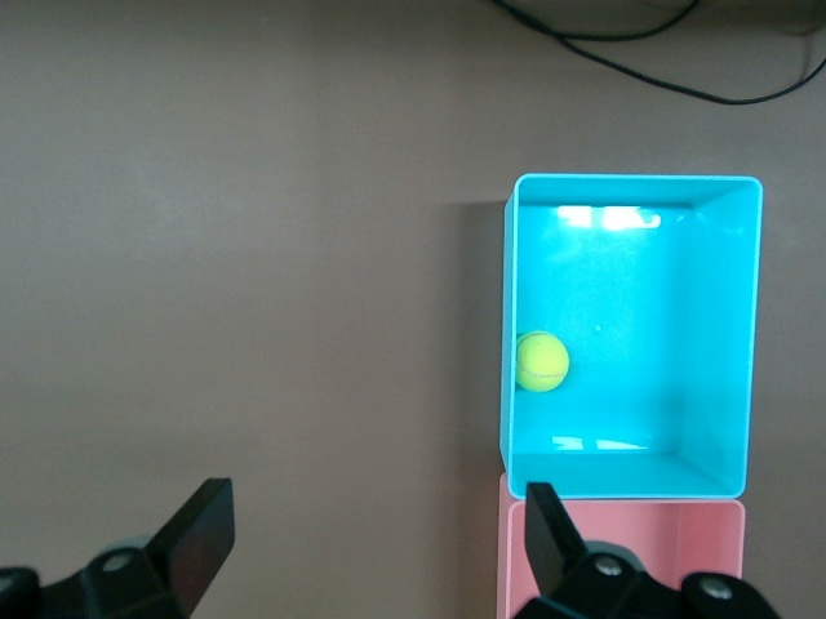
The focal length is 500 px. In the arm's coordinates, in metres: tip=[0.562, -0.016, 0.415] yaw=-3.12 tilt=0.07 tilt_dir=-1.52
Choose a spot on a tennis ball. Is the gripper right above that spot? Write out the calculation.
Tennis ball: pixel (543, 361)
Going straight down, the gripper lands at: (404, 345)
Gap right in the image ≈ 0.146 m
Gap up in the image ≈ -0.013 m
Image right, in the arm's axes = (cos(yaw), sin(yaw)) = (cos(-3.12), sin(-3.12)) = (-1.000, -0.022)
Image up, in the arm's axes = (-sin(yaw), cos(yaw)) = (0.022, -1.000)
Move = gap right · image right + gap up · image up = 0.146 · (-1.000, -0.022) + (-0.013) · (0.022, -1.000) = (-0.146, 0.010) m
Goal = tip + move = (0.562, -0.016) + (-0.146, 0.010) = (0.416, -0.006) m
Distance to move = √((-0.146)² + 0.010²) = 0.146 m
Lined up (within 0.02 m)? 0.146 ≥ 0.02, so no
